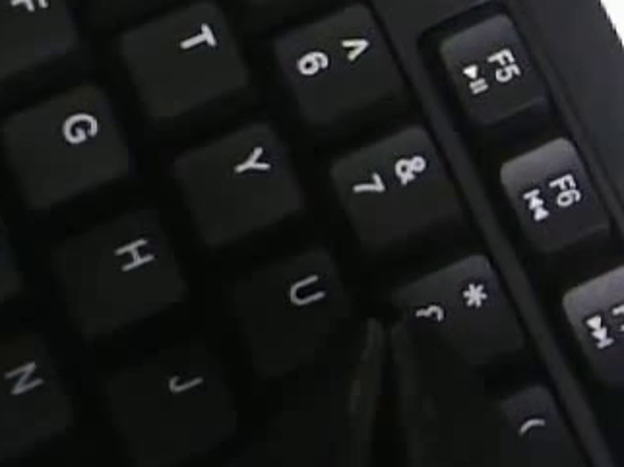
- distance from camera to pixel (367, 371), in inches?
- The camera is 3.9 in from pixel (367, 371).
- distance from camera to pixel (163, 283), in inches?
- The camera is 5.0 in from pixel (163, 283).
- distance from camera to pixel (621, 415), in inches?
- The camera is 4.8 in from pixel (621, 415).
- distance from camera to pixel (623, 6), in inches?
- The camera is 5.9 in from pixel (623, 6).
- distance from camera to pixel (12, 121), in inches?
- The camera is 5.1 in from pixel (12, 121).
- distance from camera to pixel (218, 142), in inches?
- The camera is 5.1 in from pixel (218, 142).
